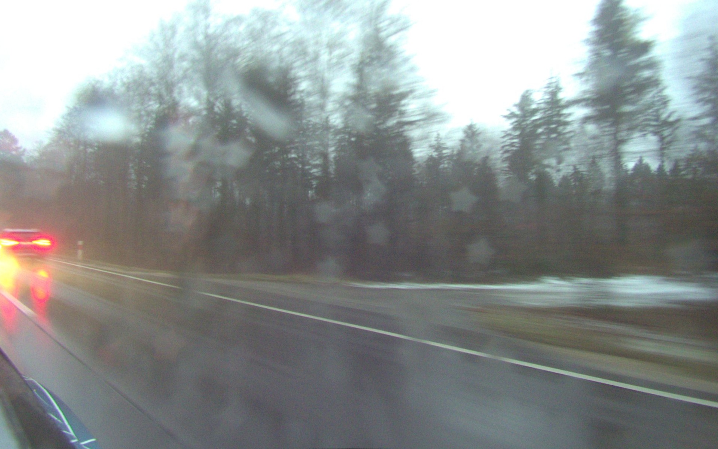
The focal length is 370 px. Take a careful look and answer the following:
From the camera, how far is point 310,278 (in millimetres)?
13962

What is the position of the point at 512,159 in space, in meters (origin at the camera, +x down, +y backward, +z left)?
(-2.81, -16.96, -7.26)

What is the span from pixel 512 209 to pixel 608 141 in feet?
26.4

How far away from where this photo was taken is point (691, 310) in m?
9.91

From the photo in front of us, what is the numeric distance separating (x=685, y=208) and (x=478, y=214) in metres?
12.0

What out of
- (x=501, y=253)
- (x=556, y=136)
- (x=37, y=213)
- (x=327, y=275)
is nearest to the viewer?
(x=556, y=136)

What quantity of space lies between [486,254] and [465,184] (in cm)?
361

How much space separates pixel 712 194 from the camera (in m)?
7.17

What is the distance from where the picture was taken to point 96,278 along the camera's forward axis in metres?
11.7

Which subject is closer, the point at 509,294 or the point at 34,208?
the point at 509,294

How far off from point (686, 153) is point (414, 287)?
863 cm

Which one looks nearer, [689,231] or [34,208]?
[689,231]

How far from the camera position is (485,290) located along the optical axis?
14.5 metres

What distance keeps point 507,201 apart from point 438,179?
4.06 metres

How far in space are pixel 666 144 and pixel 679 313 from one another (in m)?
4.38

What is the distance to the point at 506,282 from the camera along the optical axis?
60.4 ft

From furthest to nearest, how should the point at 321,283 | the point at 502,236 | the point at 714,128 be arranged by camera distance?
the point at 502,236 → the point at 321,283 → the point at 714,128

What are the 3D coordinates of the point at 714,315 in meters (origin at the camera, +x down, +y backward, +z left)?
(2.20, -9.18, -8.89)

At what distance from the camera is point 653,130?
28.0ft

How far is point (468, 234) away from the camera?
63.4 feet

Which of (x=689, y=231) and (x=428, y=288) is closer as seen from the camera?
(x=689, y=231)

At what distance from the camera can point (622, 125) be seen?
891cm

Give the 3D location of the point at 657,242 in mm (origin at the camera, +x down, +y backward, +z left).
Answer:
(474, -9490, -7745)
